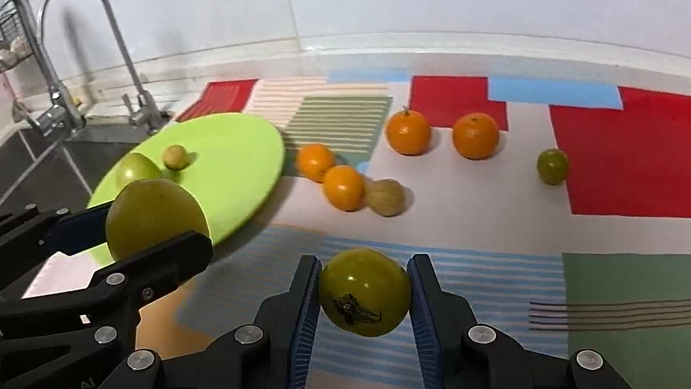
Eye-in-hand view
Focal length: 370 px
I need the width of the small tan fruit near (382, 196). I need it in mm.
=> approx. 29 millimeters
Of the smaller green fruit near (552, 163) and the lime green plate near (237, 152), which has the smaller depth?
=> the smaller green fruit
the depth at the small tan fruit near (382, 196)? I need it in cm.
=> approx. 26.3 centimeters
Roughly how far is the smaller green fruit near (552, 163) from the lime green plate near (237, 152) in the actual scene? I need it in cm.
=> approx. 29.1 centimeters
